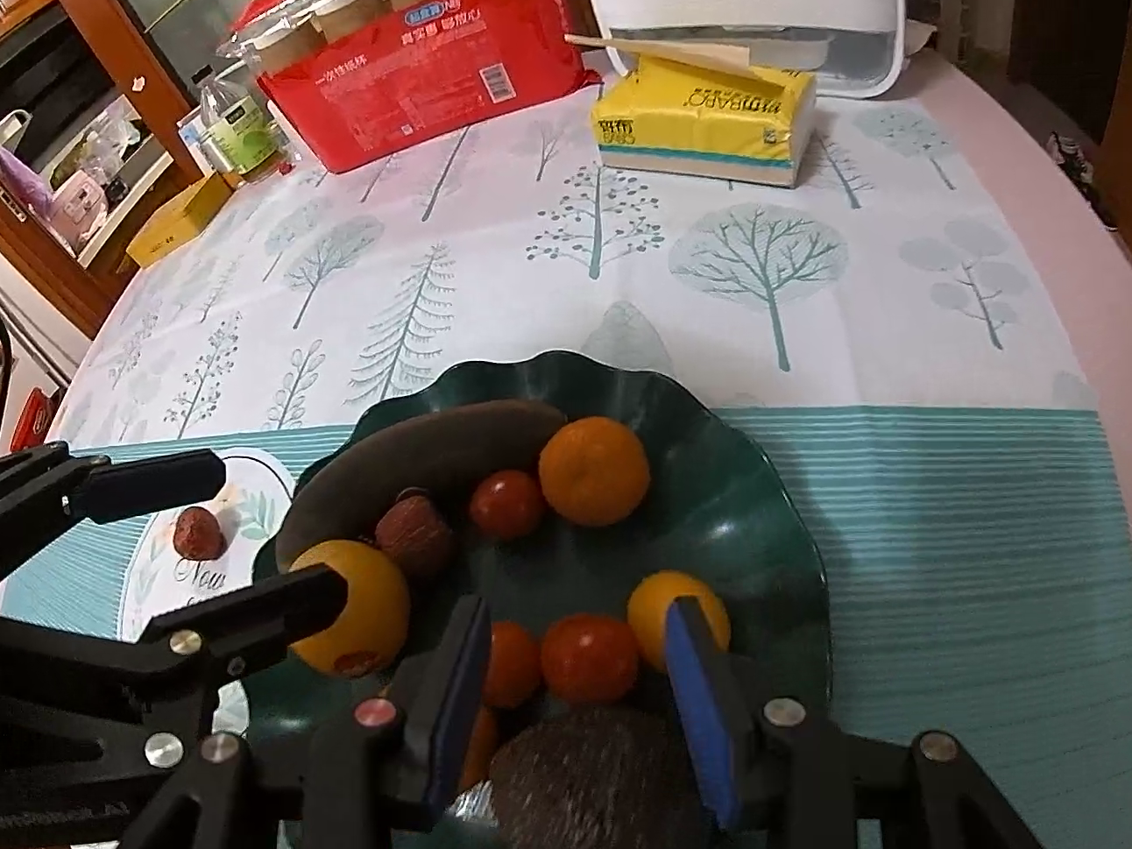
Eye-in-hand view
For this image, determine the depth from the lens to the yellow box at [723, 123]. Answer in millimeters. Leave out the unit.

259

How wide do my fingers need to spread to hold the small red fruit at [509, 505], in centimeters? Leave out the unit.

2.9

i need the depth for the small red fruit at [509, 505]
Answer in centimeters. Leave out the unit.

19.8

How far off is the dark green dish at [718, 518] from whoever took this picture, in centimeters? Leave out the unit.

18.6

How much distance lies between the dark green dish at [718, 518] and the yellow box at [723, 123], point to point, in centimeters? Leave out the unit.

23.6

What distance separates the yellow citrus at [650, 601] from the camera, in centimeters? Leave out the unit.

16.6

